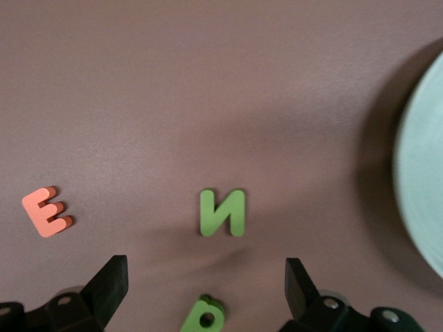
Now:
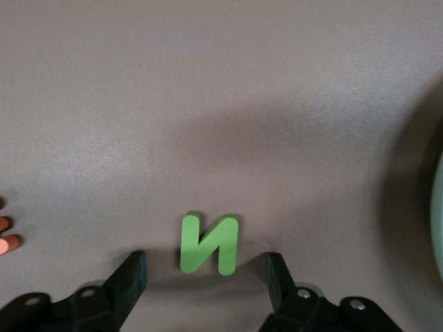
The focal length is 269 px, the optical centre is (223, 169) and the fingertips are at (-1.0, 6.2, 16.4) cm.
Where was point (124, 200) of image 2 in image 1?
[153, 183]
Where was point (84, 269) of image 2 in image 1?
[124, 240]
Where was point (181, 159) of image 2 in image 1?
[195, 147]
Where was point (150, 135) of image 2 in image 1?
[170, 129]
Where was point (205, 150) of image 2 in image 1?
[215, 139]
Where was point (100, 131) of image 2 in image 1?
[131, 129]
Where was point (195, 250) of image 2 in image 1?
[212, 218]
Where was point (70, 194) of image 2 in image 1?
[110, 180]
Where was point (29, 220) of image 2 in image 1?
[79, 204]
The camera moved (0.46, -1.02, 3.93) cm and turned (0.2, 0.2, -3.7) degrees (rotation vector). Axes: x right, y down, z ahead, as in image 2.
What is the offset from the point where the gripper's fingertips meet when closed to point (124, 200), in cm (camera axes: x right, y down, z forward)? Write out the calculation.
Same point in image 1: (153, 183)
Lens distortion: small
Corrected for the turn = (153, 183) rotated by (-0.2, -0.2, 3.7) degrees = (151, 179)
Disparity in x = 151 - 124 = 27 px
Pixels from centre = 151 - 223 = -72 px
Depth = (focal length · move right - pixels from centre · move ahead) / disparity = (269 · 0.46 - (-72) · 3.93) / 27 = (123.74 - (-282.96)) / 27 = 406.7 / 27 = 15.1 cm
Right of the camera = (x - centre x) · depth / focal length = (124 - 223) · 15.1 / 269 = -5.6 cm
Down from the camera = (y - centre y) · depth / focal length = (200 - 169) · 15.1 / 269 = 1.7 cm
From the fingertips = (right, down, depth) - fingertips = (-5.6, 1.7, 15.1) - (-1.0, 6.2, 16.4) = (-4.6, -4.5, -1.3) cm
Between the fingers? no
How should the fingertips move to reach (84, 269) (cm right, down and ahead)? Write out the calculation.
Same point in image 1: (124, 240)
Lens distortion: small
Corrected for the turn = (124, 240) rotated by (-0.2, -0.2, 3.7) degrees = (118, 235)
Disparity in x = 118 - 84 = 34 px
Pixels from centre = 118 - 223 = -105 px
Depth = (focal length · move right - pixels from centre · move ahead) / disparity = (269 · 0.46 - (-105) · 3.93) / 34 = (123.74 - (-412.65)) / 34 = 536.39 / 34 = 15.8 cm
Right of the camera ≈ -8.3 cm
Down from the camera ≈ 6.0 cm
From the fingertips = (right, down, depth) - fingertips = (-8.3, 6.0, 15.8) - (-1.0, 6.2, 16.4) = (-7.3, -0.2, -0.6) cm
Between the fingers? no
